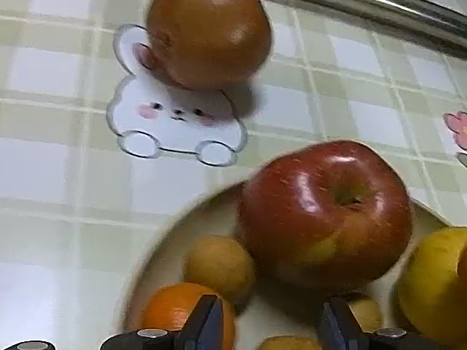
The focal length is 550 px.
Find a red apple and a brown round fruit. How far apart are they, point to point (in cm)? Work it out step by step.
Red apple: at (325, 212), depth ≈ 19.8 cm
Brown round fruit: at (208, 25), depth ≈ 25.4 cm
Difference in the image plane ≈ 9.9 cm
Depth difference = 25.4 - 19.8 = 5.6 cm
Total distance = √(difference in the image plane² + depth difference²) = √(9.9² + 5.6²) = 11.4 cm
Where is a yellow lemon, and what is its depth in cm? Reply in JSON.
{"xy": [437, 284], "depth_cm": 21.8}
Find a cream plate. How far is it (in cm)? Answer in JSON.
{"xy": [163, 252], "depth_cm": 20.1}
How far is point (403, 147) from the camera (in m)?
0.330
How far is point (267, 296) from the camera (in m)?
0.230
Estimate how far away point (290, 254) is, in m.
0.199
